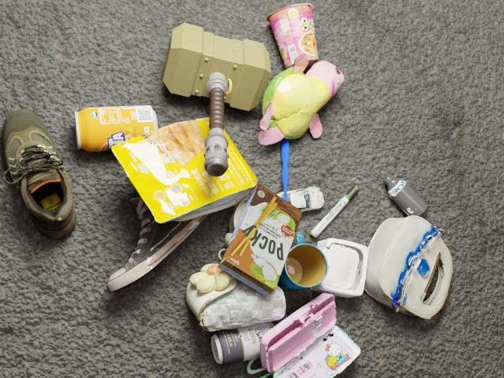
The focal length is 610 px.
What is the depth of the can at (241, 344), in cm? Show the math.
Opposite edges: (211, 336), (272, 326)
Physical size ≈ 11.4 cm
Apparent size = √((272 - 211)² + (336 - 326)²) = 62 px
Distance = focal length · physical size / apparent size = 610 · 11.4 / 62 = 112.2 cm
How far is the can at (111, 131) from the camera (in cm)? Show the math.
Opposite edges: (76, 131), (158, 125)
Physical size ≈ 15.1 cm
Apparent size = √((158 - 76)² + (131 - 125)²) = 82 px
Distance = focal length · physical size / apparent size = 610 · 15.1 / 82 = 112.3 cm
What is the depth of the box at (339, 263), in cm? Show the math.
Opposite edges: (341, 239), (342, 297)
Physical size ≈ 11.4 cm
Apparent size = √((342 - 341)² + (297 - 239)²) = 58 px
Distance = focal length · physical size / apparent size = 610 · 11.4 / 58 = 119.9 cm
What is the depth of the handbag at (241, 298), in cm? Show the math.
Opposite edges: (185, 297), (285, 297)
Physical size ≈ 18.0 cm
Apparent size = 285 - 185 = 100 px
Distance = focal length · physical size / apparent size = 610 · 18.0 / 100 = 109.8 cm
